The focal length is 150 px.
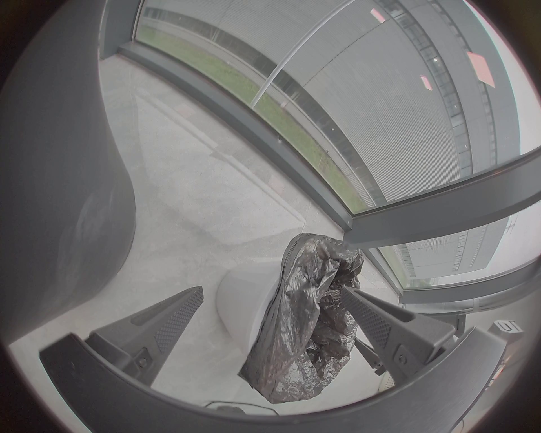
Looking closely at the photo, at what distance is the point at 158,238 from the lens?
0.274 m

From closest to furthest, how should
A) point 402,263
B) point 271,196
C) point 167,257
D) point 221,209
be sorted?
point 167,257 < point 221,209 < point 271,196 < point 402,263

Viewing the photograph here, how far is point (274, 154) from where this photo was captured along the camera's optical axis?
49.4 cm

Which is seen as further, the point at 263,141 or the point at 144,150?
the point at 263,141

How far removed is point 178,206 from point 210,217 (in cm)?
8.1

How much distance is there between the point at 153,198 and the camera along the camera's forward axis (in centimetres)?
28.4

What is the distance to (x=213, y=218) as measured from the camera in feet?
1.179

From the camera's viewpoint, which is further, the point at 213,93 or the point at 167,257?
the point at 213,93

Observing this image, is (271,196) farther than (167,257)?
Yes

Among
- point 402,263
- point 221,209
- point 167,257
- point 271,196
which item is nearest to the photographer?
point 167,257

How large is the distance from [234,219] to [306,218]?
288 millimetres

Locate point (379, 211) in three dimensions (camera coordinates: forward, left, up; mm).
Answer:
(577, -500, 28)

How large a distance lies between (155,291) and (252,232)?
0.930 ft

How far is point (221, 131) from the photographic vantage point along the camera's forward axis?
430 millimetres

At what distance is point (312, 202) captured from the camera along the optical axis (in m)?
0.598

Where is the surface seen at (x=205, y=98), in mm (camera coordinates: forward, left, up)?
(383, 220, 399)

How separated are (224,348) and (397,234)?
2.243 ft

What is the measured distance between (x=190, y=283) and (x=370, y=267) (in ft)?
3.261

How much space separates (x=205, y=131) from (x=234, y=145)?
10.4cm

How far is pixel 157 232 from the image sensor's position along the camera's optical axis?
0.275 metres

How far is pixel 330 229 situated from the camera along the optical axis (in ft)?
2.063

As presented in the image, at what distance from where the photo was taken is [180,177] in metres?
0.332

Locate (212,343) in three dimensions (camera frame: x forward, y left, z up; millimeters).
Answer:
(272, 142, -306)
